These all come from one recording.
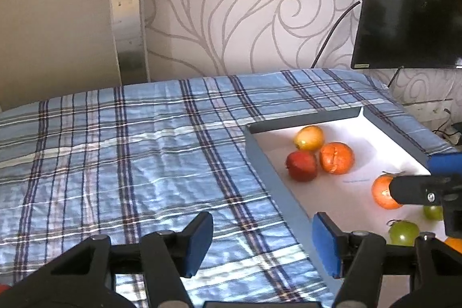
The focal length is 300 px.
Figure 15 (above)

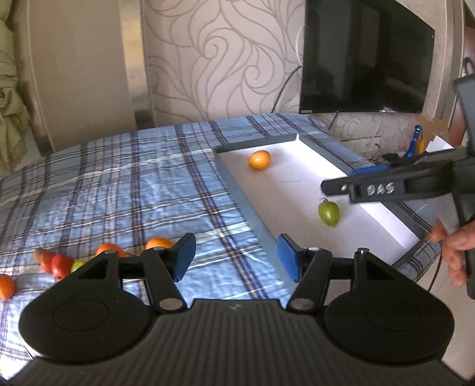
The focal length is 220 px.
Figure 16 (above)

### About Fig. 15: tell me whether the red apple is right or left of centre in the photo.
right

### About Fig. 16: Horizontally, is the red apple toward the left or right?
left

